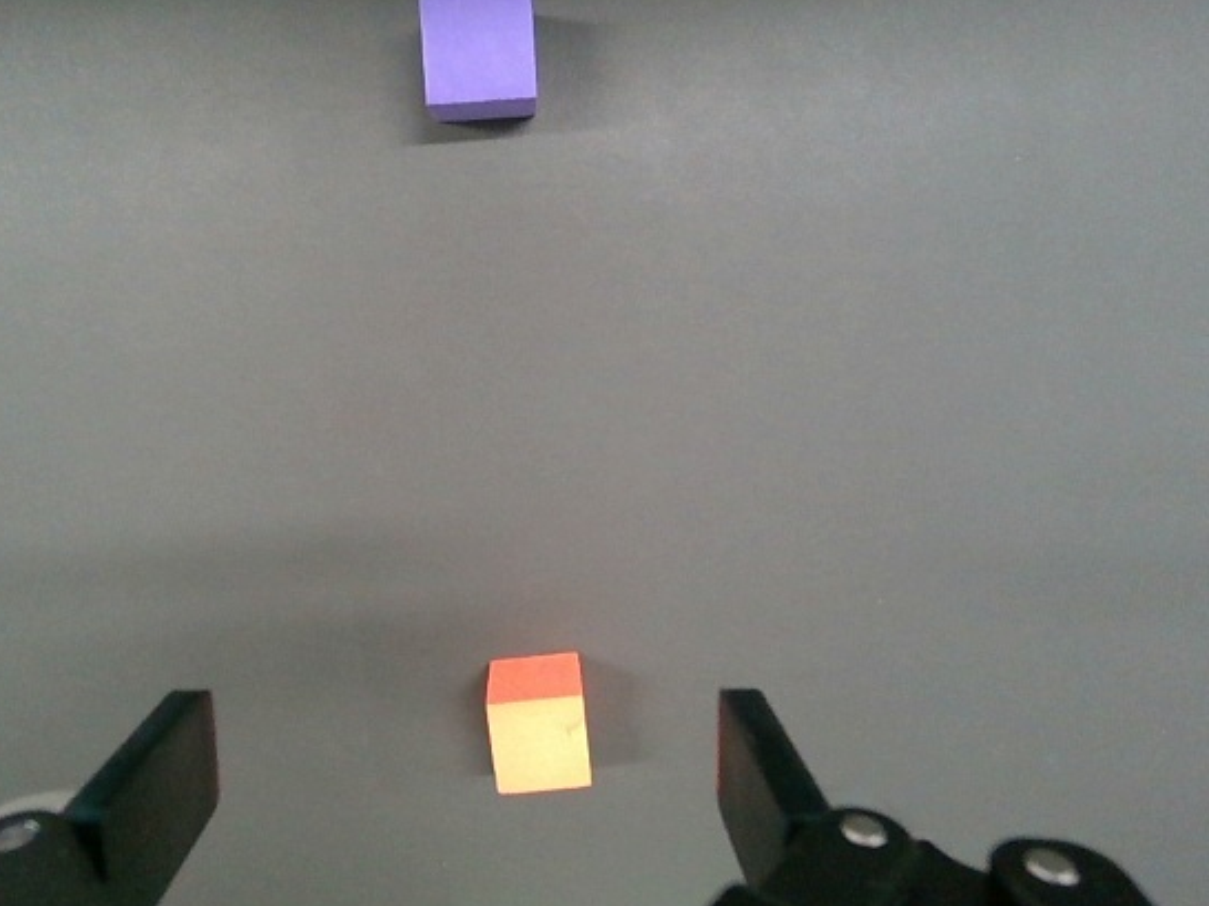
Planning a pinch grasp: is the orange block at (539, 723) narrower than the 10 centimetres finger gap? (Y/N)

Y.

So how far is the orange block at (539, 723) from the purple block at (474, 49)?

Close to 39.7 centimetres.

